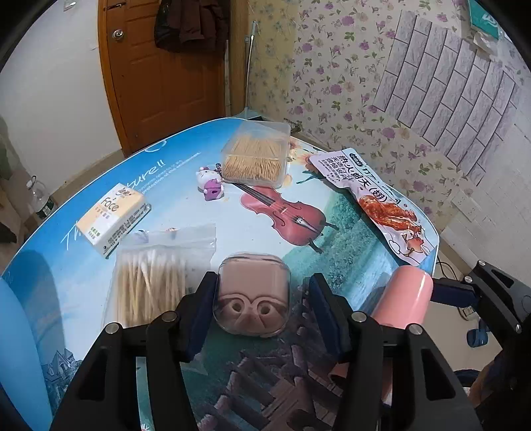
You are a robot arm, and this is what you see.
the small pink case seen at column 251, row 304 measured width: 37 mm
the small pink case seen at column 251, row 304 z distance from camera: 94 mm
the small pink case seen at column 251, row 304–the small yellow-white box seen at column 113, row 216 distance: 130 mm
